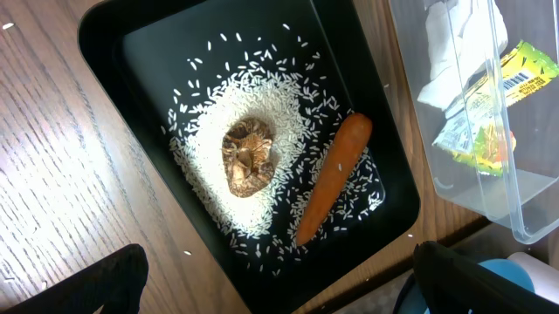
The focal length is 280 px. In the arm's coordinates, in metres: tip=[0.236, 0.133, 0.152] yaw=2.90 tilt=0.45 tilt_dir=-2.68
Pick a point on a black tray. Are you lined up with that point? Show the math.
Black tray: pixel (325, 18)
Spot straight below the gripper: (216, 166)
Gap right in the picture ≈ 0.094 m
Gap up in the picture ≈ 0.127 m
Picture right, in the arm's axes = (cos(yaw), sin(yaw)) = (cos(2.90), sin(2.90)) = (-0.971, 0.239)
Picture up, in the arm's axes = (-sin(yaw), cos(yaw)) = (-0.239, -0.971)
Move = gap right * picture right + gap up * picture up = 0.094 * (-0.971, 0.239) + 0.127 * (-0.239, -0.971) = (-0.122, -0.101) m
Target = tip + move = (0.236, 0.133) + (-0.122, -0.101) = (0.114, 0.032) m
Distance to move = sqrt((-0.122)^2 + (-0.101)^2) = 0.158 m
Lined up (within 0.02 m)? 0.158 >= 0.02, so no
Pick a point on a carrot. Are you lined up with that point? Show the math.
Carrot: pixel (348, 145)
Spot straight below the gripper: (216, 166)
Gap right in the picture ≈ 0.112 m
Gap up in the picture ≈ 0.018 m
Picture right, in the arm's axes = (cos(yaw), sin(yaw)) = (cos(2.90), sin(2.90)) = (-0.971, 0.239)
Picture up, in the arm's axes = (-sin(yaw), cos(yaw)) = (-0.239, -0.971)
Move = gap right * picture right + gap up * picture up = 0.112 * (-0.971, 0.239) + 0.018 * (-0.239, -0.971) = (-0.113, 0.009) m
Target = tip + move = (0.236, 0.133) + (-0.113, 0.009) = (0.123, 0.142) m
Distance to move = sqrt((-0.113)^2 + 0.009^2) = 0.113 m
Lined up (within 0.02 m)? 0.113 >= 0.02, so no
